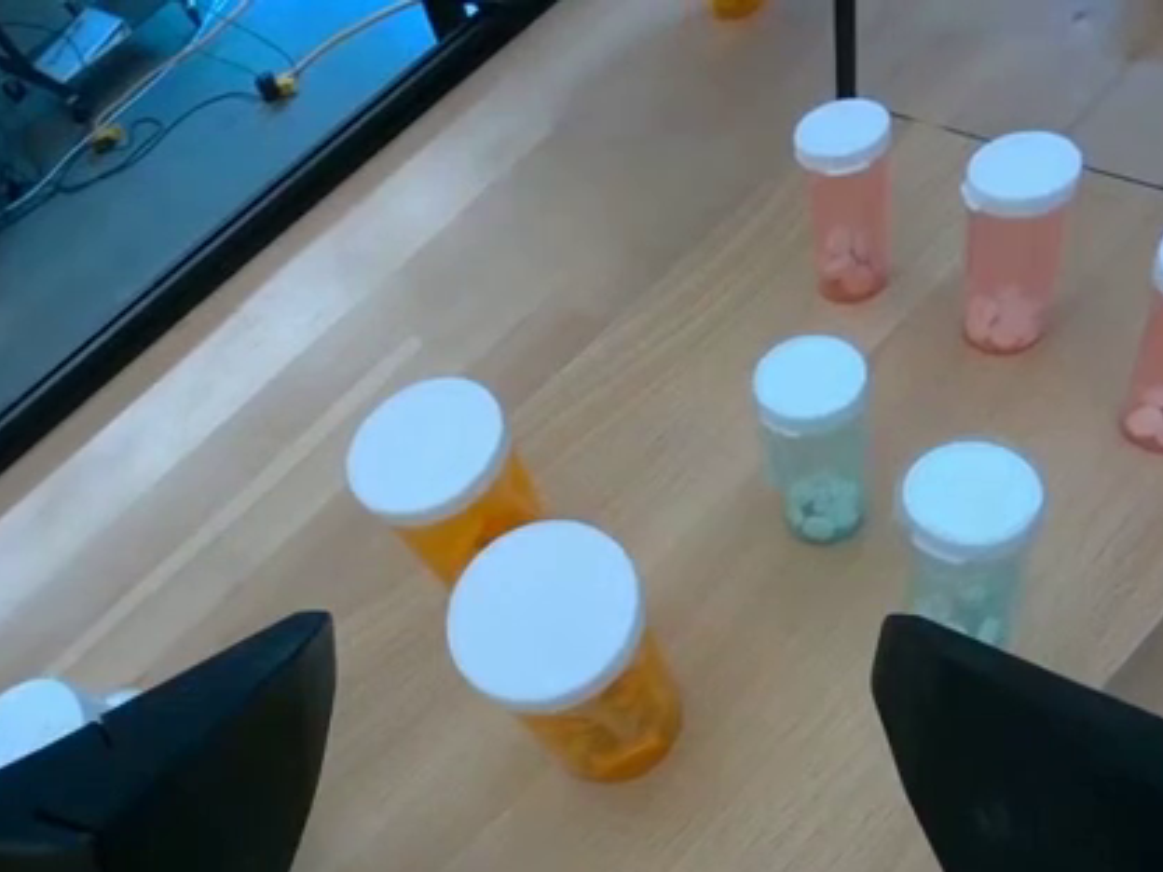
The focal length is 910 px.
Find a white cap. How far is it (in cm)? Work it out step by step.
Position in the image: (546, 602)
Opposite edges: (475, 688), (618, 545)
Size in the image = sqrt((618 - 475)**2 + (688 - 545)**2) = 202 px
Actual size ~ 4.4 cm
Depth = focal length * actual size / size in the image = 910 * 4.4 / 202 = 19.8 cm
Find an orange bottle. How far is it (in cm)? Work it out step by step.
Position in the image: (434, 470)
Opposite edges: (383, 518), (505, 425)
Size in the image = sqrt((505 - 383)**2 + (518 - 425)**2) = 153 px
Actual size ~ 3.9 cm
Depth = focal length * actual size / size in the image = 910 * 3.9 / 153 = 23.2 cm
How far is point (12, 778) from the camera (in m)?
0.07
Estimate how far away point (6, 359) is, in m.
2.19
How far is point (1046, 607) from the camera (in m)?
0.23
